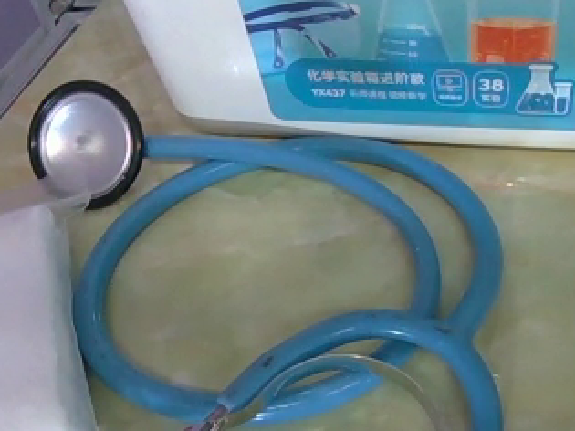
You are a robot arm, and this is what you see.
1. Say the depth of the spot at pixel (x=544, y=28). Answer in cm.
~21 cm
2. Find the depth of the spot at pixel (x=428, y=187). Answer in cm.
~25 cm
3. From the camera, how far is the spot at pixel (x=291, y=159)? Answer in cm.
~26 cm
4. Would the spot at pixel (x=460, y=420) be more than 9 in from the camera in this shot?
No
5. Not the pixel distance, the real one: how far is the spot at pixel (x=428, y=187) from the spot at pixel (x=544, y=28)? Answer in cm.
~7 cm
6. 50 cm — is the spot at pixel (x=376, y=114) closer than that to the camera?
Yes
